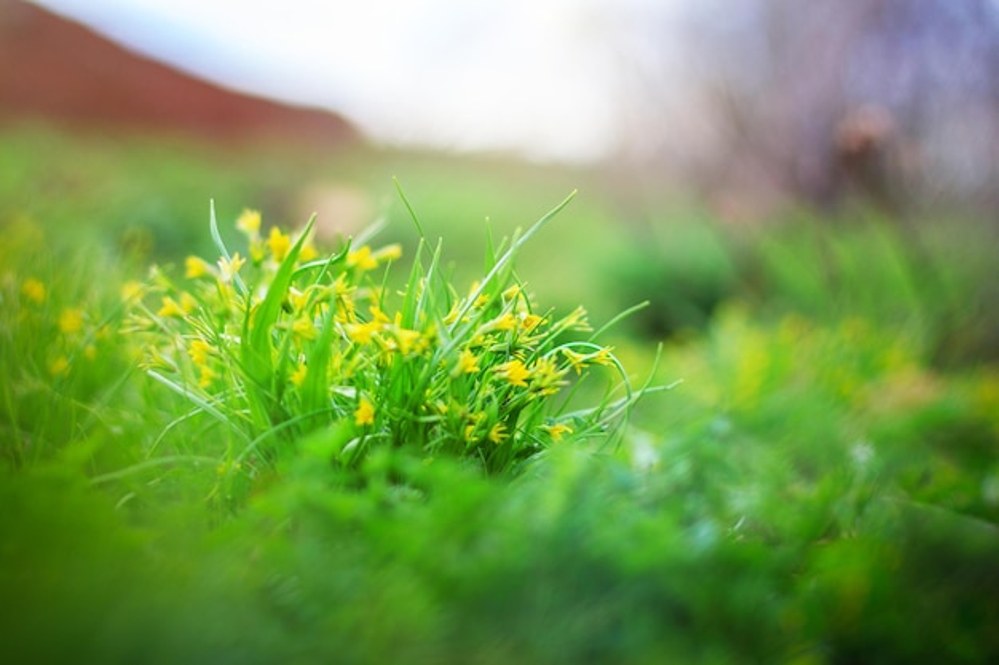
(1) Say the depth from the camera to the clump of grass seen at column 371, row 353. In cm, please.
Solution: 56.3 centimetres.
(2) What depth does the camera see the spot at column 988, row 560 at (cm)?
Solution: 57.0 centimetres.
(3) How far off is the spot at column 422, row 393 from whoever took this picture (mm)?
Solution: 522 millimetres.
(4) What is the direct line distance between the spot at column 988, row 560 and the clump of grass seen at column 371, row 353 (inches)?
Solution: 12.7 inches.
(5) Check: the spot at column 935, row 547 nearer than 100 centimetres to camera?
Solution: Yes.
